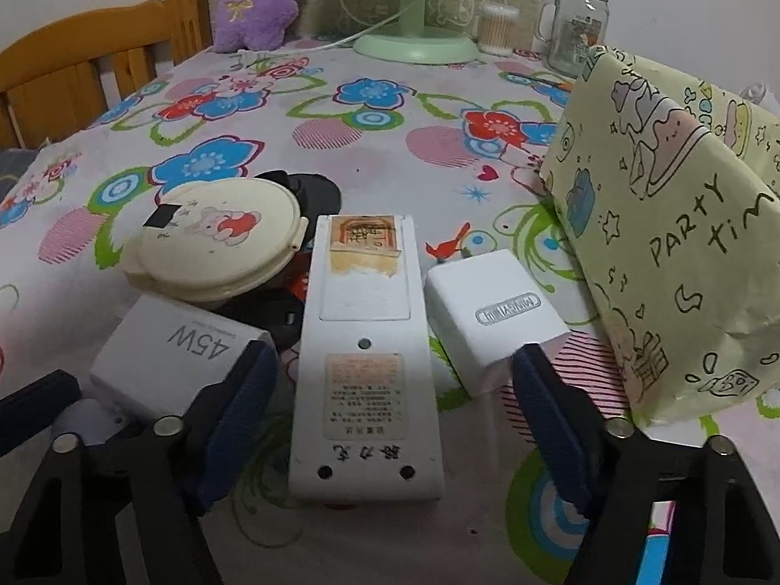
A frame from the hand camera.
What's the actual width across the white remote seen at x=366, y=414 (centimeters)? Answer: 4.2 centimeters.
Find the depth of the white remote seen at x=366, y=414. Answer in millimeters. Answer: 107 millimeters.
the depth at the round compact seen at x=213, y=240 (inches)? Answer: 5.7 inches.
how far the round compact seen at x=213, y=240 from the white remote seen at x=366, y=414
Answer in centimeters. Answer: 9.1 centimeters.
